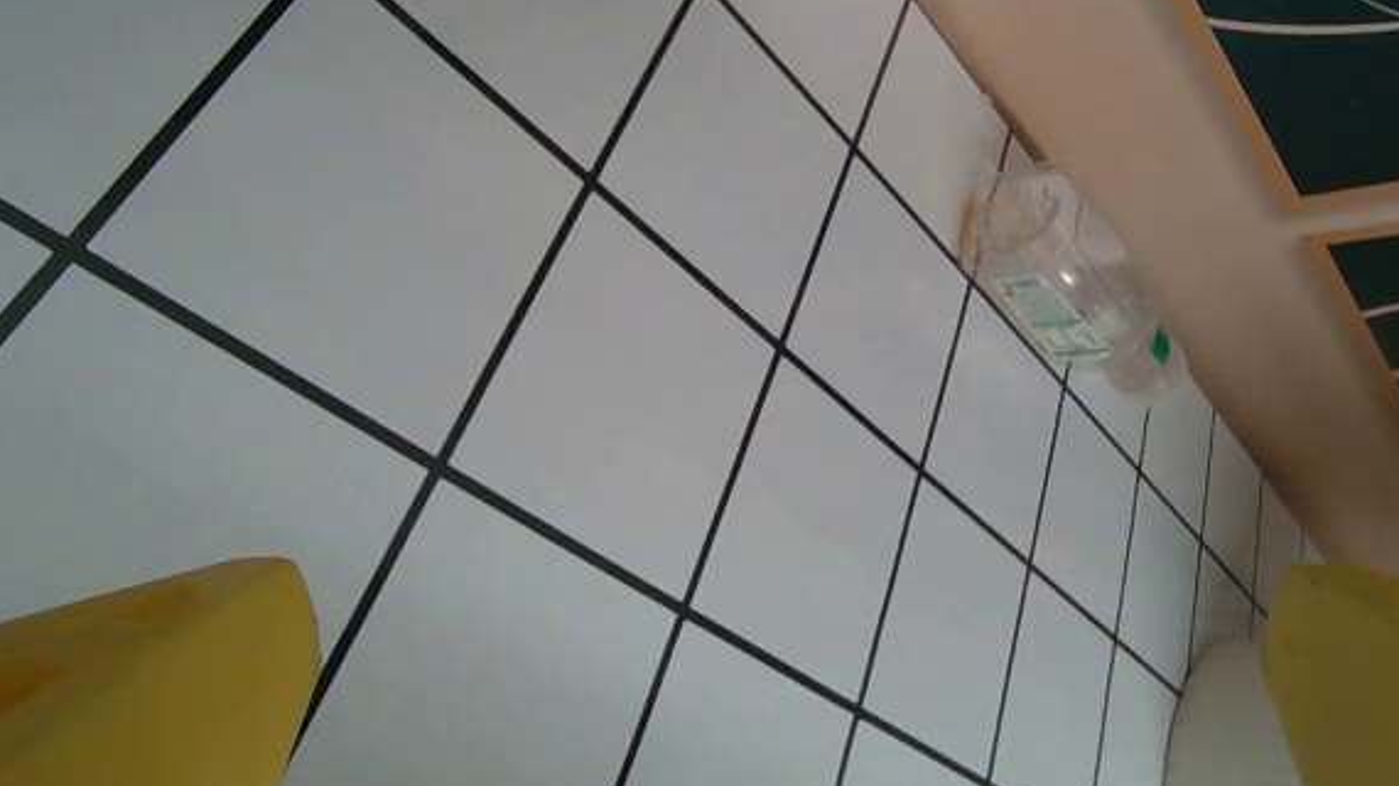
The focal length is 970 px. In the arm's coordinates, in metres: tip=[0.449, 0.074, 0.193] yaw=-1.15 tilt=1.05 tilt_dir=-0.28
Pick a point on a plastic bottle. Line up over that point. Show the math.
Plastic bottle: pixel (1039, 249)
Where the gripper would land: (172, 555)
Offset right in the picture ≈ 0.321 m
Offset up in the picture ≈ 0.127 m
Picture right, in the arm's axes = (cos(yaw), sin(yaw)) = (cos(-1.15), sin(-1.15)) = (0.408, -0.913)
Picture up, in the arm's axes = (-sin(yaw), cos(yaw)) = (0.913, 0.408)
Move = offset right · picture right + offset up · picture up = 0.321 · (0.408, -0.913) + 0.127 · (0.913, 0.408) = (0.247, -0.241) m
Goal = tip + move = (0.449, 0.074) + (0.247, -0.241) = (0.696, -0.167) m
Length of the move = √(0.247² + (-0.241)²) = 0.345 m
Lined up before the move (within 0.02 m)? 0.345 ≥ 0.02, so no
